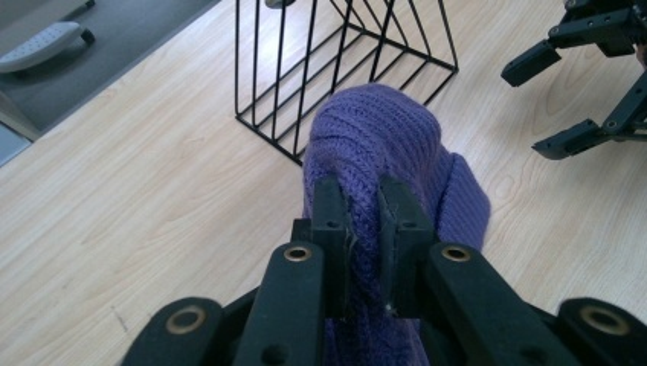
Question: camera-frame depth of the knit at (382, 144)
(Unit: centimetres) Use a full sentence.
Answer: The camera is separated from the knit at (382, 144) by 11.6 cm.

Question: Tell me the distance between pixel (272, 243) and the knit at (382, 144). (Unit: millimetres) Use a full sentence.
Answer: The distance separating pixel (272, 243) and the knit at (382, 144) is roughly 200 mm.

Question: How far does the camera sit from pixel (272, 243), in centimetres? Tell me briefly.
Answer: Pixel (272, 243) appears at a camera distance of 29.3 cm.

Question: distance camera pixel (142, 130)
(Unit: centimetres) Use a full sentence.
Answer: From the viewpoint of this photo, pixel (142, 130) is 38.5 cm away.

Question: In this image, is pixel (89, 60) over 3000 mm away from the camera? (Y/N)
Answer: N

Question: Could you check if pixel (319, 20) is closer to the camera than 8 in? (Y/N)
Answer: N

